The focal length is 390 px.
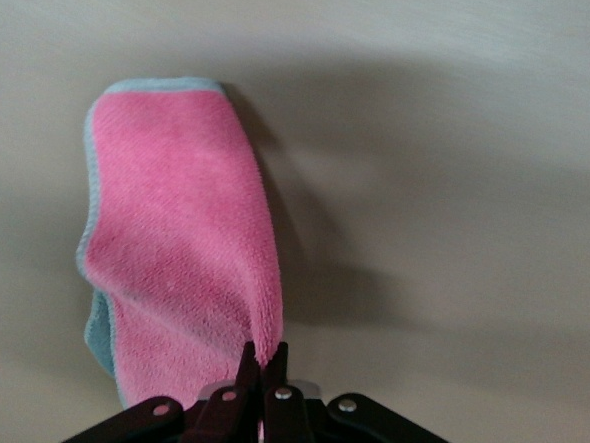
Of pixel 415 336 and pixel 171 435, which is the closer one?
pixel 171 435

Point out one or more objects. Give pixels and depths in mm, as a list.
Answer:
- cloth (180, 249): 168 mm

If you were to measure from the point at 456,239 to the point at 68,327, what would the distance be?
0.738ft

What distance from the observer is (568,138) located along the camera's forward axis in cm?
14.2

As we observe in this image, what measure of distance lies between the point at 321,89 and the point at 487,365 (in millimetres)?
147

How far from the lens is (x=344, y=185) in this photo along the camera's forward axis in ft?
0.546

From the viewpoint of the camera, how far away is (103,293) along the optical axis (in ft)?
0.599

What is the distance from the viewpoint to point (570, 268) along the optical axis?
6.21 inches

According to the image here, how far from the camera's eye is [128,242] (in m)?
0.172

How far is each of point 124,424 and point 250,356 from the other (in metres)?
0.052

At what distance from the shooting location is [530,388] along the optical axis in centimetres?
18.1

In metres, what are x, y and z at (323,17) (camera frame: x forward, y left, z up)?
(0.145, -0.011, 0.077)

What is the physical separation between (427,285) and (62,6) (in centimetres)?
20.1

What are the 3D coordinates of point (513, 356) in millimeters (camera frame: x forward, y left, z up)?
(177, -100, -62)

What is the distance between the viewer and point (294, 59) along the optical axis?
0.153 meters

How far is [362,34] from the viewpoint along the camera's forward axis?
0.144 m

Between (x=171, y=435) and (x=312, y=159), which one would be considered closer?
(x=171, y=435)

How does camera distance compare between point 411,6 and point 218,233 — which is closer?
point 411,6
